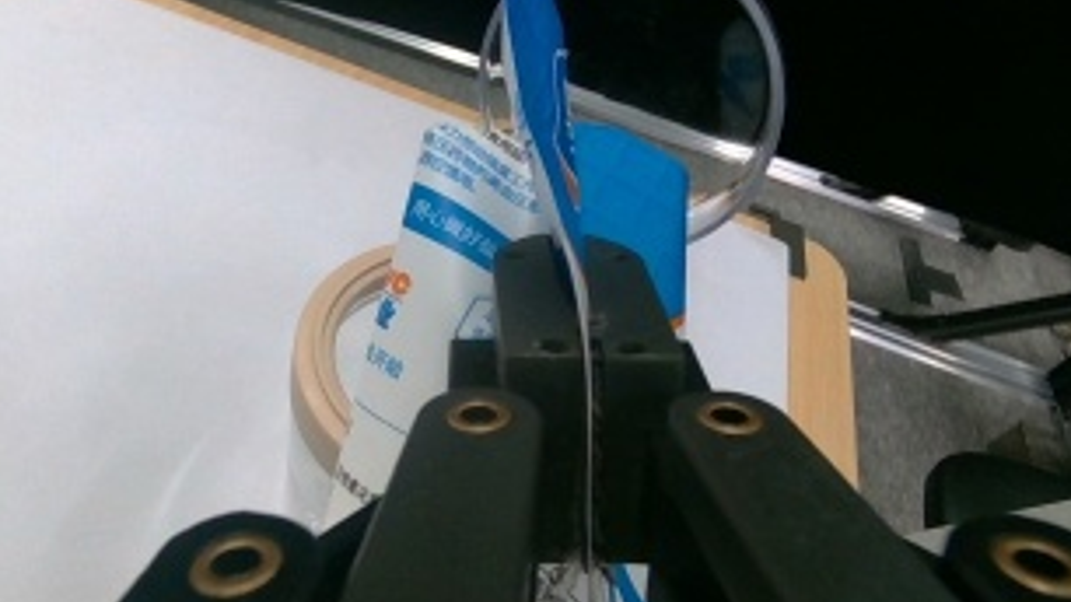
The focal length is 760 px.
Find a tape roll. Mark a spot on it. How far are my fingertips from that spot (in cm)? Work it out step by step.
Where the fingertips would meet: pixel (544, 286), depth: about 10.8 cm
Tape roll: pixel (348, 288), depth: about 20.0 cm
Forward = object depth - fingertip depth = 20.0 - 10.8 = 9.2 cm
Right of the fingertips: about -4.7 cm
Down from the fingertips: about -0.3 cm
Distance = sqrt(forward^2 + right^2 + down^2) = sqrt(9.2^2 + (-4.7)^2 + (-0.3)^2) = 10.3 cm
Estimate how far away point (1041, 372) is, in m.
1.452
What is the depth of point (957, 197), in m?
1.437
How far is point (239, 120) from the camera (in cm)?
36.4
